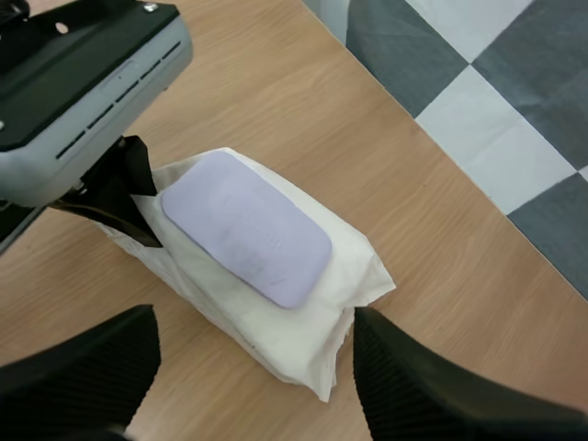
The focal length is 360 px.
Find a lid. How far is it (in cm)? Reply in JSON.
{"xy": [246, 229], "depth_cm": 23.7}
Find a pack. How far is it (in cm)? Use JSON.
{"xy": [277, 322], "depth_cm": 23.1}
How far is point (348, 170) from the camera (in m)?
0.377
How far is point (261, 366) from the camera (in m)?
0.281
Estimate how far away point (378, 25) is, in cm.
41.3
